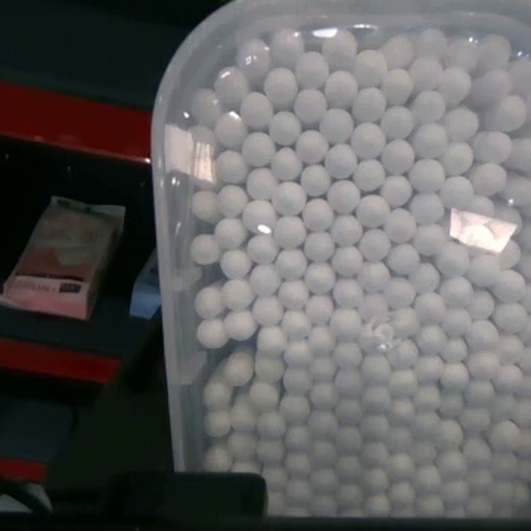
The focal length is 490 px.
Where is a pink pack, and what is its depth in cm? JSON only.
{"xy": [50, 286], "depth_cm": 67.6}
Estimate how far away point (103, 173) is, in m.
0.805
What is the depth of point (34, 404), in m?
0.941
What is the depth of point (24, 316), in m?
0.675
